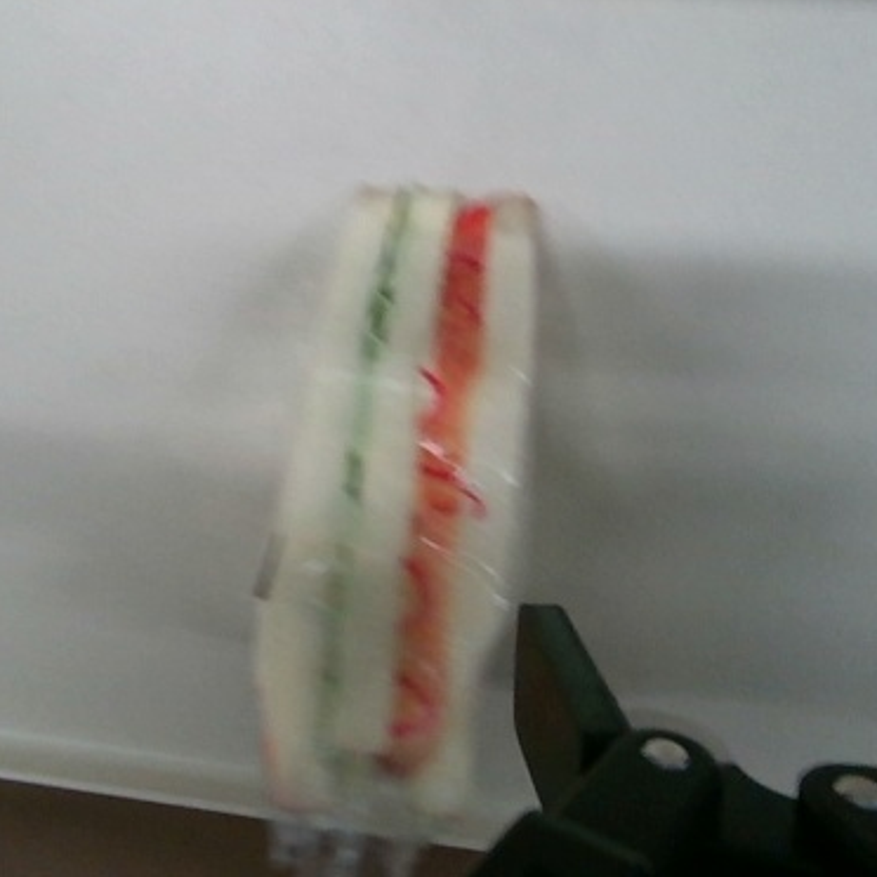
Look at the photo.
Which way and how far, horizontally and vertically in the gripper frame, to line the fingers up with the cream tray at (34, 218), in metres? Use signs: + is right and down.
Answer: -0.070, -0.065
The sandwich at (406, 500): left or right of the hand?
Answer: right
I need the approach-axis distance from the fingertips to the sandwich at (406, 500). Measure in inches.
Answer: 1.0
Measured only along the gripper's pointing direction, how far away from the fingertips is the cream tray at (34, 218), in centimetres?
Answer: 11.0
